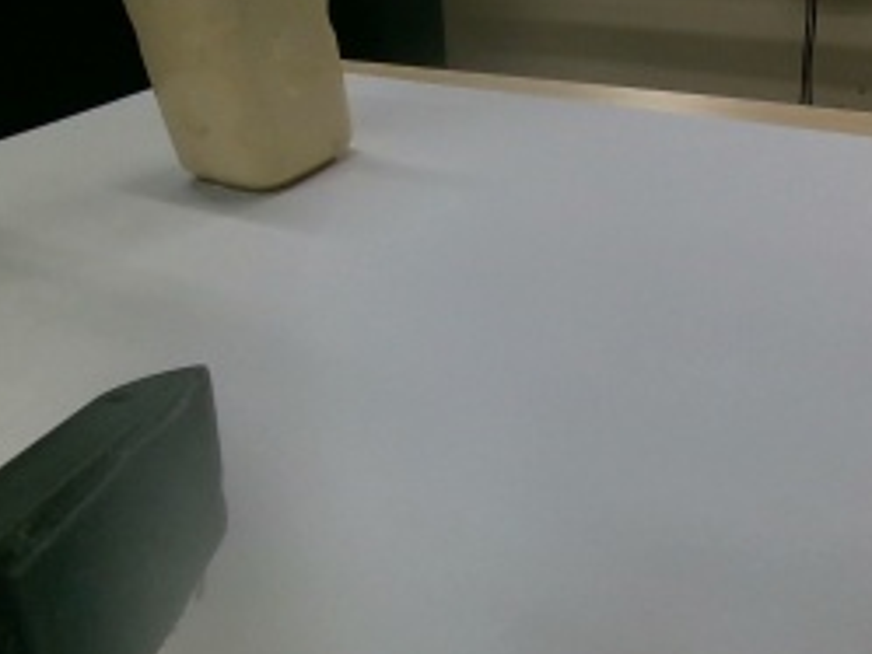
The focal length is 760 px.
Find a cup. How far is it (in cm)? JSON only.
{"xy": [225, 12], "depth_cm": 35.7}
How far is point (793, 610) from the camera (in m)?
0.174
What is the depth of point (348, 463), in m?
0.229
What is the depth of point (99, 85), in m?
0.897
